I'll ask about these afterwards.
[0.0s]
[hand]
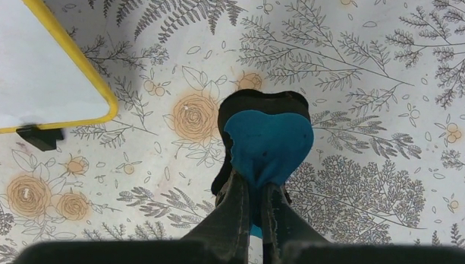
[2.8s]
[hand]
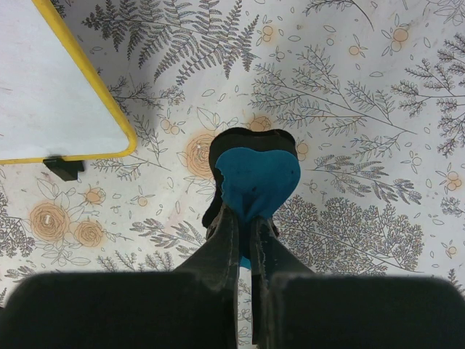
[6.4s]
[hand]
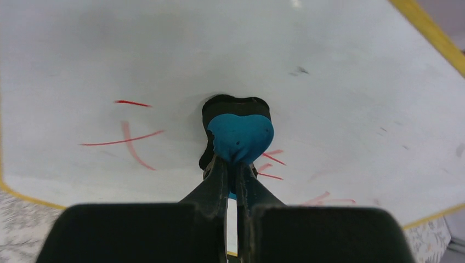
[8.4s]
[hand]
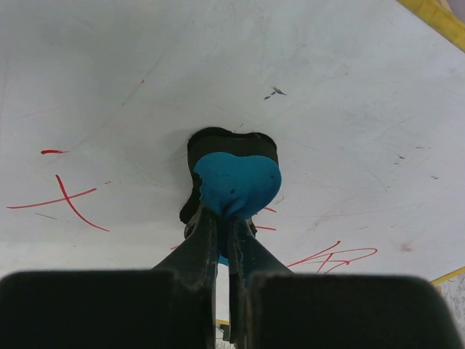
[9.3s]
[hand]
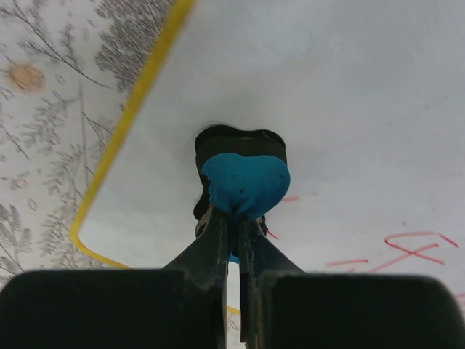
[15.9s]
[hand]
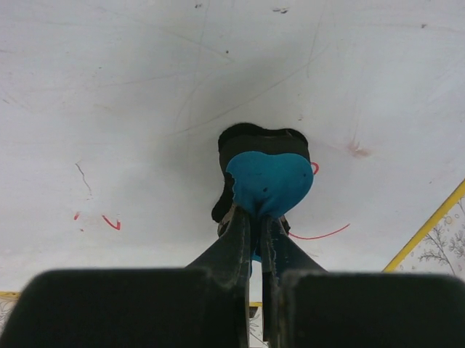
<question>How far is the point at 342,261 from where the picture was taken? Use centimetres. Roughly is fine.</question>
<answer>approx. 20 cm</answer>
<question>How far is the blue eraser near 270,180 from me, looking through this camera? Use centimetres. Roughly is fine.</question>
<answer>approx. 12 cm</answer>
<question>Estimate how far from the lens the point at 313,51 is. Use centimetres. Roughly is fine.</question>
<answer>approx. 11 cm</answer>
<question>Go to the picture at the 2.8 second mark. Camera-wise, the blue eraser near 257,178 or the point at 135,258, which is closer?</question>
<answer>the blue eraser near 257,178</answer>
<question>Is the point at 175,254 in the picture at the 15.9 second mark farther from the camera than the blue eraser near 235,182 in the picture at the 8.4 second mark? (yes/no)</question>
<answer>yes</answer>
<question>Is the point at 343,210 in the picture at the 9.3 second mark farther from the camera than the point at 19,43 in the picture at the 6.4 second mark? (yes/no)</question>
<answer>yes</answer>
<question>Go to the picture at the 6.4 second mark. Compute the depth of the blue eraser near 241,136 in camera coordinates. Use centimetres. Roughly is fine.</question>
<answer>approx. 12 cm</answer>
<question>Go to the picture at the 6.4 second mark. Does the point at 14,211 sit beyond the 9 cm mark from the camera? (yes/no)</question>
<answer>yes</answer>
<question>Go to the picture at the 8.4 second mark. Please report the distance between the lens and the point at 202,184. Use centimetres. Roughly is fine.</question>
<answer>approx. 12 cm</answer>
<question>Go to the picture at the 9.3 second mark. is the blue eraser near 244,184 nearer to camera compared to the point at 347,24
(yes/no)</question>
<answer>no</answer>
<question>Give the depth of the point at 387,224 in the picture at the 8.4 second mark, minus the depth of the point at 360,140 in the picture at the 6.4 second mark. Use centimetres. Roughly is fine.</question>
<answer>3 cm</answer>
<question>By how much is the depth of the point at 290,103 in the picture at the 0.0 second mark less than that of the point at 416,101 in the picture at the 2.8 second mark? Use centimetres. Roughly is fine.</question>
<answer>15 cm</answer>
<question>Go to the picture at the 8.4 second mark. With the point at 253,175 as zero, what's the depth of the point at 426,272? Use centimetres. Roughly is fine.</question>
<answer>approx. 11 cm</answer>
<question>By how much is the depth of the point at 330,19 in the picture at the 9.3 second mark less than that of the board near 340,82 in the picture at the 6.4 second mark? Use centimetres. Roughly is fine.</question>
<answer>3 cm</answer>
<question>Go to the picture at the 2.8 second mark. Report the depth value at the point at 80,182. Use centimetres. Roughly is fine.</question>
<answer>approx. 31 cm</answer>
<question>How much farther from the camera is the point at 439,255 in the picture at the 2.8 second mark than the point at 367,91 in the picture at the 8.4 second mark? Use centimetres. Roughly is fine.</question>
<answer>17 cm</answer>
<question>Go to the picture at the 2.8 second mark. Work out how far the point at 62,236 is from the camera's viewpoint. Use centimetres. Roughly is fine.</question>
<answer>approx. 32 cm</answer>
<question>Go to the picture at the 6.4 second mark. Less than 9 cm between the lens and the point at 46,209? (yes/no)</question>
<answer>no</answer>
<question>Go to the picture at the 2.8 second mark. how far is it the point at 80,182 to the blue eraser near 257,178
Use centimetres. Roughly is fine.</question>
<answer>approx. 24 cm</answer>
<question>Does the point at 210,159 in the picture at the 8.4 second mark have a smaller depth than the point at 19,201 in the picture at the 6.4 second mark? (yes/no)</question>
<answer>yes</answer>
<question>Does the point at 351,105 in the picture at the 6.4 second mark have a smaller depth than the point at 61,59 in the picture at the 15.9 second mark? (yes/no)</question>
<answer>no</answer>
